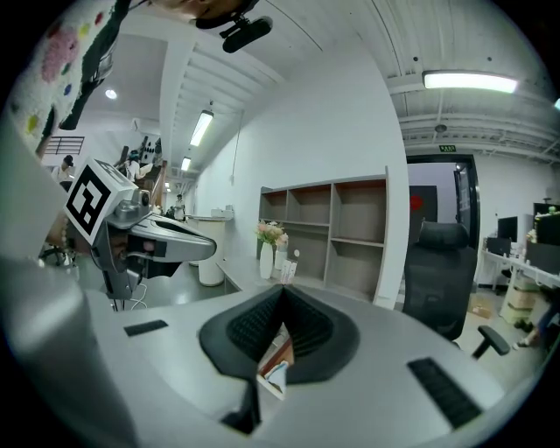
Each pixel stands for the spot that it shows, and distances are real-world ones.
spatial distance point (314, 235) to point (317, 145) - 0.61 m
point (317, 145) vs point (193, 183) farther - point (193, 183)
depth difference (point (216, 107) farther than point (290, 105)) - 0.78 m
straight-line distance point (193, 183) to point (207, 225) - 4.53 m
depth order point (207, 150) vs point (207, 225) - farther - point (207, 150)
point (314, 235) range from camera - 0.82 m
